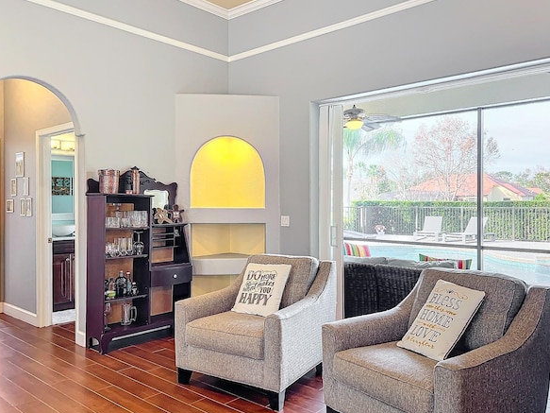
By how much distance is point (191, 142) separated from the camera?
492 cm

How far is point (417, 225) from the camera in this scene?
6542 millimetres

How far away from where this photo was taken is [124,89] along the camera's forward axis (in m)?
4.52

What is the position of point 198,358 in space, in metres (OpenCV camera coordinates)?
(-0.53, 1.05, 3.28)

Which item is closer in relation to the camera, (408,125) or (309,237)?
(309,237)

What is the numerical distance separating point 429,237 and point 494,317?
4052 millimetres

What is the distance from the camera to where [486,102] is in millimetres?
6045

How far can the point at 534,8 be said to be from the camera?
3.31 meters

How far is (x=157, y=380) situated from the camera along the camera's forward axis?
11.5 feet

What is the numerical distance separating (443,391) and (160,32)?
419cm

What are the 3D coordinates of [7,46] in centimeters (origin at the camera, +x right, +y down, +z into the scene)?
(-212, -126, 374)

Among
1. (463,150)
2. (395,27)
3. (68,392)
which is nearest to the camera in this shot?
(68,392)

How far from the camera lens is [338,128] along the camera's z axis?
4.70m

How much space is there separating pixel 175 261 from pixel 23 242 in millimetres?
1918

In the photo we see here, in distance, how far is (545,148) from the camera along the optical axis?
5723 mm

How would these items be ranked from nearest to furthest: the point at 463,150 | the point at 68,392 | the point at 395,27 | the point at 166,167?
the point at 68,392
the point at 395,27
the point at 166,167
the point at 463,150

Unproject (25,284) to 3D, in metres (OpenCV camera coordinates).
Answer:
(-2.79, 0.88, 5.31)

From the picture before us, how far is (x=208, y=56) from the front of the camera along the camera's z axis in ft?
17.2

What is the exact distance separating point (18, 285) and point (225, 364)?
3475 millimetres

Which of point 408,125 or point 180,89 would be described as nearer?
point 180,89

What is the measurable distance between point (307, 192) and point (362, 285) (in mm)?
1071

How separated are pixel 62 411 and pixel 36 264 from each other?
254 cm
